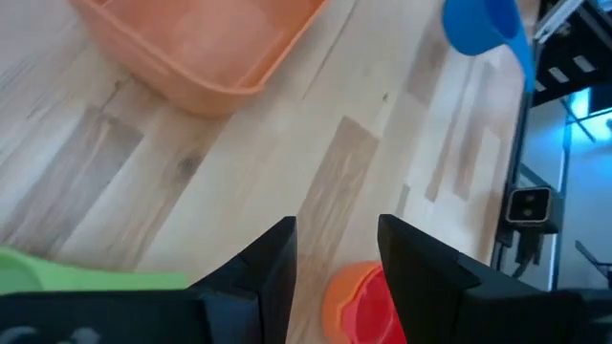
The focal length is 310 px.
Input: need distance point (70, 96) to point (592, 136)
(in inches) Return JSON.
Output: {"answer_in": 141.0}
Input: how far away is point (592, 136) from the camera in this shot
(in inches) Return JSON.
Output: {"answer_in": 104.0}
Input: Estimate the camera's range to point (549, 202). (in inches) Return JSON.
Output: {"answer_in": 13.2}
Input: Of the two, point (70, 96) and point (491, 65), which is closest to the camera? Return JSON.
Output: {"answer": "point (70, 96)"}
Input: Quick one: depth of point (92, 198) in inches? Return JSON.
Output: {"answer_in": 7.9}
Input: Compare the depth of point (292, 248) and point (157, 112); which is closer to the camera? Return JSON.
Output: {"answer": "point (292, 248)"}
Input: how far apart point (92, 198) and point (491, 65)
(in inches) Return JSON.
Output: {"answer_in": 19.8}
